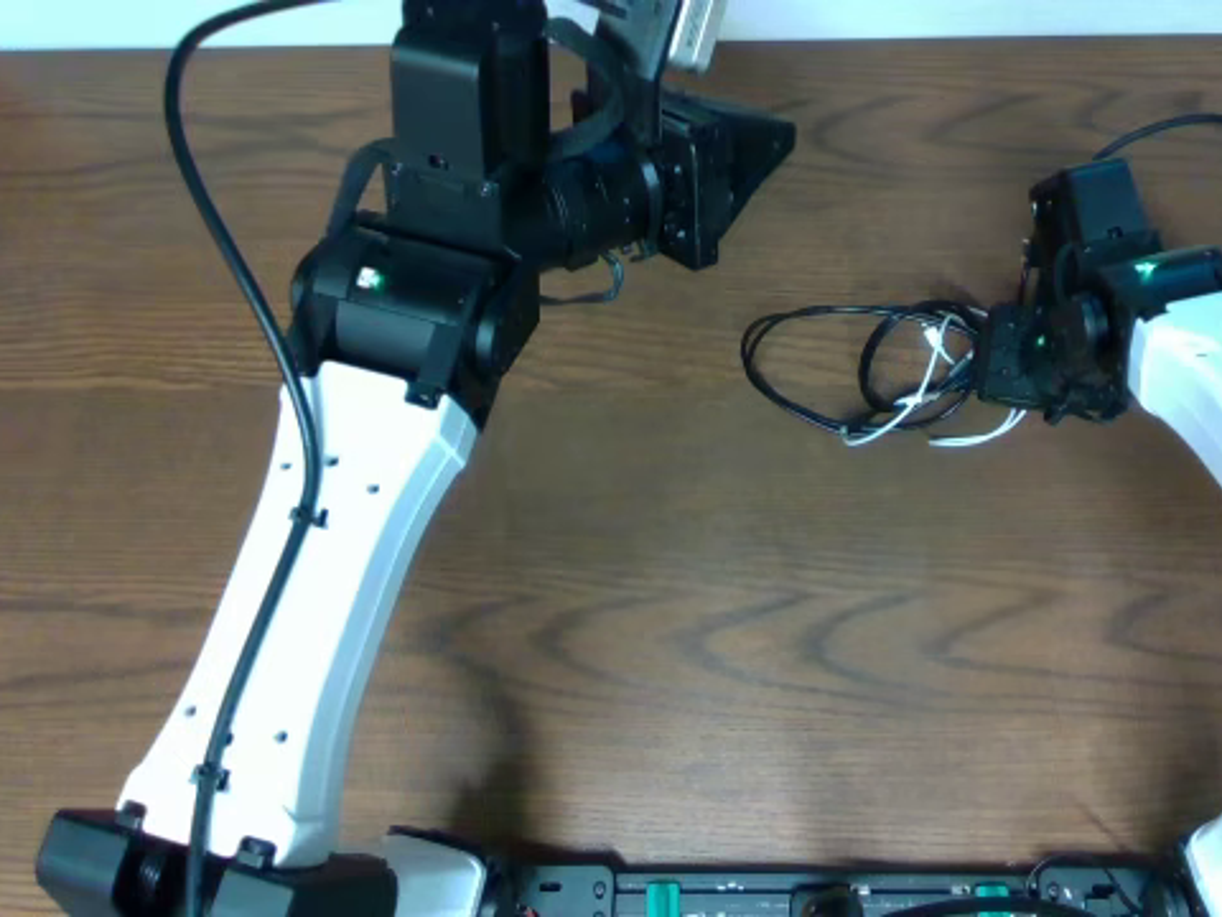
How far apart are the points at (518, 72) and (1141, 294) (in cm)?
33.9
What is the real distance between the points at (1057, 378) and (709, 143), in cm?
32.8
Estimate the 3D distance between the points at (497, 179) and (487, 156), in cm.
1.0
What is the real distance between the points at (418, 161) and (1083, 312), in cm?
35.7
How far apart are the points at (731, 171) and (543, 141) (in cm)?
14.5
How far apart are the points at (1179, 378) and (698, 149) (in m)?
0.262
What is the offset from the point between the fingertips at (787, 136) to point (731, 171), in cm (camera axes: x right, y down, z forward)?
-3.0, 2.1, -0.8
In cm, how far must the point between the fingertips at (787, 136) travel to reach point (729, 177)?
4.0
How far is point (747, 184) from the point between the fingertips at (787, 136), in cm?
4.3
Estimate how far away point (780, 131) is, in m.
0.606
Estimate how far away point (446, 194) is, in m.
0.474
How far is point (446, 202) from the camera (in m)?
0.476
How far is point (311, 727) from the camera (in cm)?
41.0
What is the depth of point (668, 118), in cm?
54.5
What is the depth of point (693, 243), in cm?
55.0
